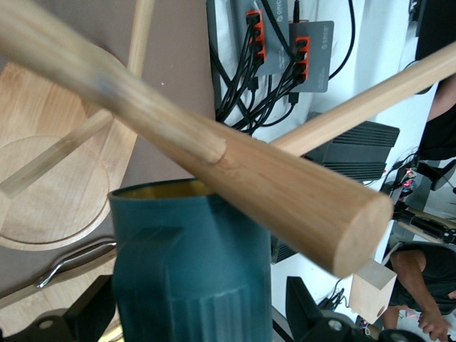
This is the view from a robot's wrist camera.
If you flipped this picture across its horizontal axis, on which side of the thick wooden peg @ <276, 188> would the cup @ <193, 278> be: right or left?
left
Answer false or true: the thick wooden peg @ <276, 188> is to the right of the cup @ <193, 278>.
true
